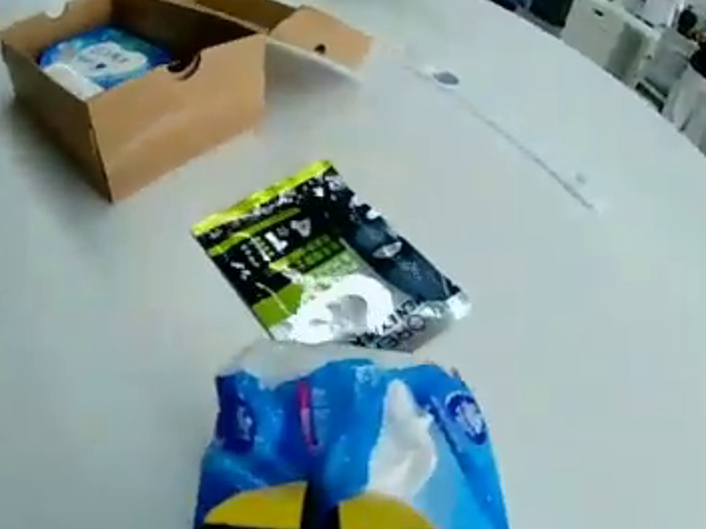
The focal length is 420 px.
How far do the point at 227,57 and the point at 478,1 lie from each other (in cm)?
90.9

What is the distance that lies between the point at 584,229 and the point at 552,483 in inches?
9.67

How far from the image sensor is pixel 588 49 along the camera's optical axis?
7.911 ft

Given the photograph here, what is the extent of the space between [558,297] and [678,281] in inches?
7.89

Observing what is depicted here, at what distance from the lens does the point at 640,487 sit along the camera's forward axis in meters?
0.21

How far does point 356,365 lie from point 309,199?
19.5 centimetres

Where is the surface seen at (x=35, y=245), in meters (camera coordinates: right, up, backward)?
(-0.224, 0.017, -0.239)

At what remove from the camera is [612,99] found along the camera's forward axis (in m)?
0.66

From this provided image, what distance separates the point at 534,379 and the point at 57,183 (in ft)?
1.26

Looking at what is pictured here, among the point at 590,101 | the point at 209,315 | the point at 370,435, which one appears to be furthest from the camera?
the point at 590,101

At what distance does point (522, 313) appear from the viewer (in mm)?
282

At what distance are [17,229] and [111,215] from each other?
8.1 centimetres

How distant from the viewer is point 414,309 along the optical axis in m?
0.26

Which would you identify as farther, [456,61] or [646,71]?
[646,71]

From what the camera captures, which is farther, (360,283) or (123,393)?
(360,283)

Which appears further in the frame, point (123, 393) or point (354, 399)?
point (123, 393)

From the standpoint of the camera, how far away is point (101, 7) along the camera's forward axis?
0.38m

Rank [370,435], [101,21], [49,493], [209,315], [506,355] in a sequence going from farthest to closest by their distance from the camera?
[101,21]
[506,355]
[209,315]
[49,493]
[370,435]

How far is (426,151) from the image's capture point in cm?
37.9

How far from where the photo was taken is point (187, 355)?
21.7cm

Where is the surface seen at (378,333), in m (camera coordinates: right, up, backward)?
(0.015, -0.041, -0.246)

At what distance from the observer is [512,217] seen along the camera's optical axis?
345 mm

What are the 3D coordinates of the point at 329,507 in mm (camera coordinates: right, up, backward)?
(-5, -62, -96)
